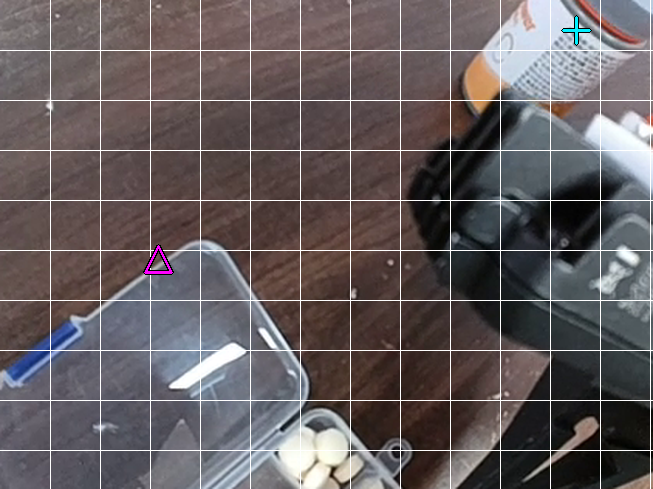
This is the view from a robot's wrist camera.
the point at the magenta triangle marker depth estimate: 18.8 cm.
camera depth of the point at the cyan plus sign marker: 18.4 cm.
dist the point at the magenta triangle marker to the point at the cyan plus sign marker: 18.7 cm.
